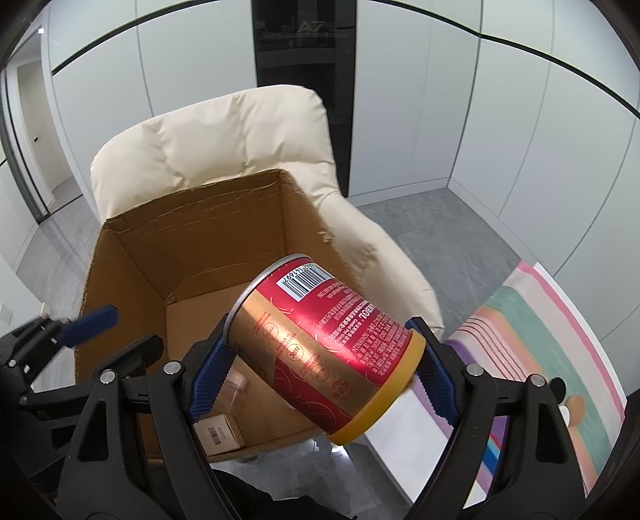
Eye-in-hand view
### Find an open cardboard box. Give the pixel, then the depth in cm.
column 132, row 276, 29.8 cm

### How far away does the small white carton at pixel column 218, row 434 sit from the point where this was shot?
Around 23.3 cm.

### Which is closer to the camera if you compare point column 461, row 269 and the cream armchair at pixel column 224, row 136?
The cream armchair at pixel column 224, row 136.

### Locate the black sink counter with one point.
Not in this picture.

